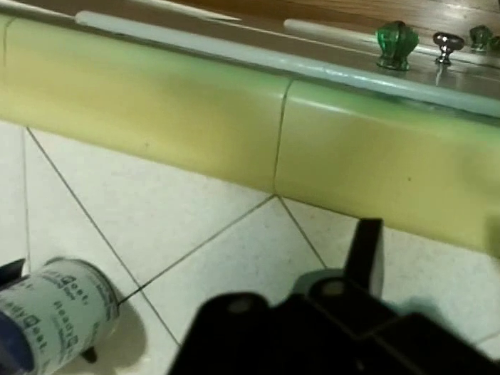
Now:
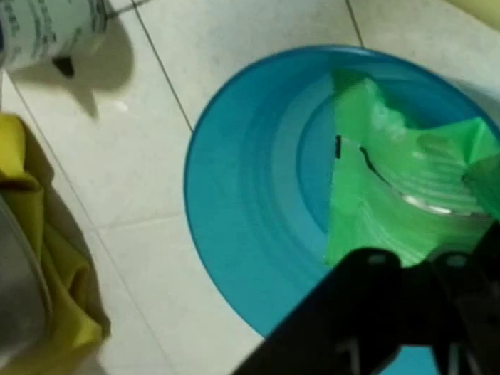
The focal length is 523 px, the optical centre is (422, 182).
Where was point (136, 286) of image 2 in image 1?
out of view
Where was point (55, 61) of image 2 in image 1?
[81, 354]
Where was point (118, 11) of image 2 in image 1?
[127, 296]
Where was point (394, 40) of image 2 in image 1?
hidden
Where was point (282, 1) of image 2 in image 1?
[259, 258]
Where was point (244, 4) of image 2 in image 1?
[229, 267]
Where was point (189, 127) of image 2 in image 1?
out of view
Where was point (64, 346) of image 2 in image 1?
out of view
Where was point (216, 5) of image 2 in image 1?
[206, 273]
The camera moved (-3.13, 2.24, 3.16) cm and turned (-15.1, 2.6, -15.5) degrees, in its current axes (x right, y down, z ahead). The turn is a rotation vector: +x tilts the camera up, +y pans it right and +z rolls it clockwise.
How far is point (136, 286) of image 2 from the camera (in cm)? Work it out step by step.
Match in image 1: out of view, so can't triangulate
Depth by eye: about 33.3 cm
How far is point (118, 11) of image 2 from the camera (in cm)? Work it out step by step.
Match in image 1: (127, 296)
Lens distortion: small
Without the rotation = (127, 296) rotated by (15.1, -2.6, 15.5) degrees = (94, 71)
Shift in y = 71 - 11 = 60 px
Pixels from centre = 71 - 182 = -111 px
Depth = (focal length * move down - pixels from centre * move ahead) / shift = (523 * 2.24 - (-111) * 3.16) / 60 = (1171.52 - (-350.76)) / 60 = 1522.28 / 60 = 25.4 cm
